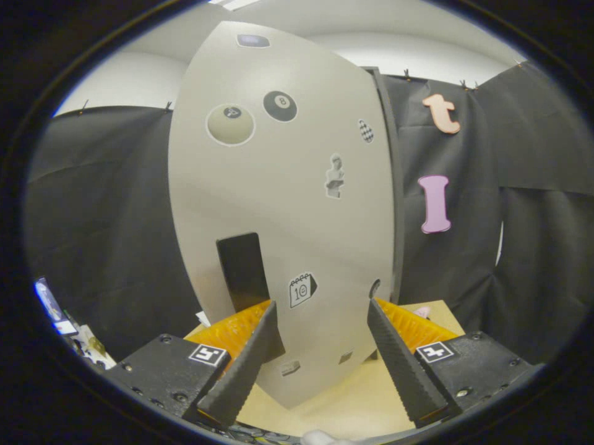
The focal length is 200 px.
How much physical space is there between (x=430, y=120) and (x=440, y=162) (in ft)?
0.80

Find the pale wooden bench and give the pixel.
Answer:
(346, 405)

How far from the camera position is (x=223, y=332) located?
0.10 meters

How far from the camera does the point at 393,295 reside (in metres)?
0.39

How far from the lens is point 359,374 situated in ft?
1.36

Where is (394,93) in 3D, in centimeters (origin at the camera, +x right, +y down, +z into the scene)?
(45.5, -74.9, 71.5)

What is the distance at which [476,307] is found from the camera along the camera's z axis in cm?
72.9

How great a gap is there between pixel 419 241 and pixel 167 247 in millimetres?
1269

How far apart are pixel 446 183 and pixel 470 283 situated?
63.9cm

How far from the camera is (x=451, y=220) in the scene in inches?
29.07

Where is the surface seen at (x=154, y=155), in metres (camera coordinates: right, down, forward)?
(-0.794, -0.430, 0.857)

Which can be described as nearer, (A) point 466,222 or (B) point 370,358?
(B) point 370,358

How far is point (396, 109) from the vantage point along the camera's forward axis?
734 mm

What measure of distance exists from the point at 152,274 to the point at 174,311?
0.27 meters

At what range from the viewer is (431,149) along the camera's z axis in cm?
71.3

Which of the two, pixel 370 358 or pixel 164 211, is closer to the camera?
pixel 370 358

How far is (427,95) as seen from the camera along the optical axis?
2.124ft
